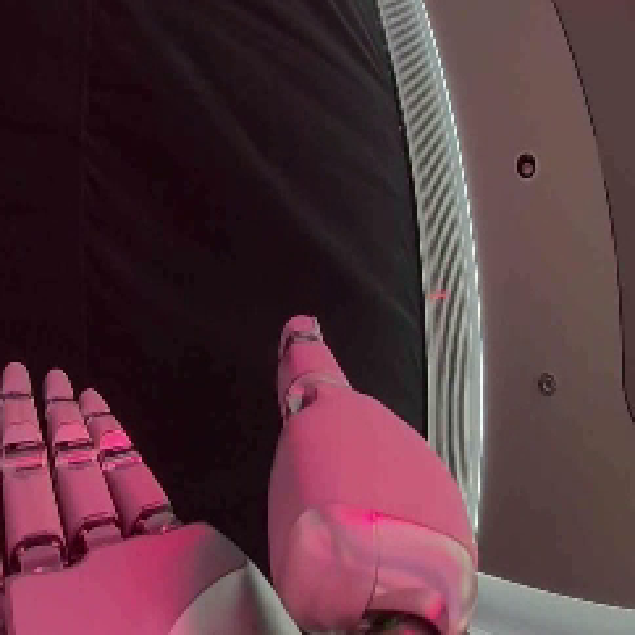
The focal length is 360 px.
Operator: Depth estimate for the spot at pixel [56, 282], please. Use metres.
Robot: 0.469 m
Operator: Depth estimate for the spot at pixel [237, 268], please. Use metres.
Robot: 0.767 m
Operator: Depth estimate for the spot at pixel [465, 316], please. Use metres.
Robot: 1.352 m
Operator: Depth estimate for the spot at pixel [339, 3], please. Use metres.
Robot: 1.307 m
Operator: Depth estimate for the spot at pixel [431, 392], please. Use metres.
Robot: 1.366 m
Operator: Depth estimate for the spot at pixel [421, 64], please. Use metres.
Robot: 1.502 m
